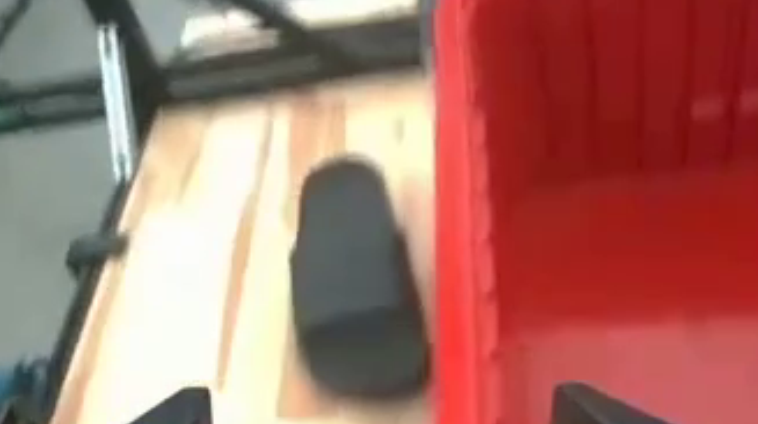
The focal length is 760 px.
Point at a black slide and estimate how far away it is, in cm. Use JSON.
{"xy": [353, 293], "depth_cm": 53.1}
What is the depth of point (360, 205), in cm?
60.3
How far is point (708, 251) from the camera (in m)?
0.53
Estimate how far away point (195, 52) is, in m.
0.86
